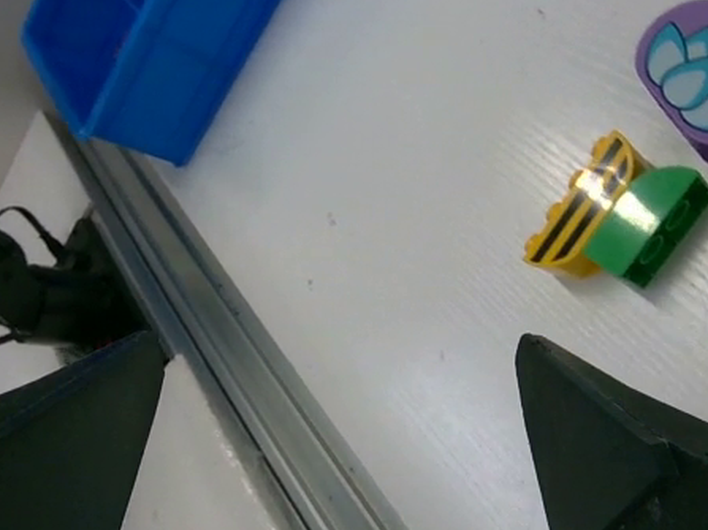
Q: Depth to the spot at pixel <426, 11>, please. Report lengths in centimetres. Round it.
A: 36
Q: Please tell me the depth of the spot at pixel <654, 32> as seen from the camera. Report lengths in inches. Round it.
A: 9
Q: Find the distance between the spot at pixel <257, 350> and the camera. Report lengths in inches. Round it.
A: 16
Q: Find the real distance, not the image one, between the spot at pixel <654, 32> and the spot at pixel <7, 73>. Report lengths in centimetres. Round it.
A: 63
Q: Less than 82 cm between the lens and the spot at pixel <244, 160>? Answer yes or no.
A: yes
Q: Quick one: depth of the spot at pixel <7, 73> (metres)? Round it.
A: 0.64
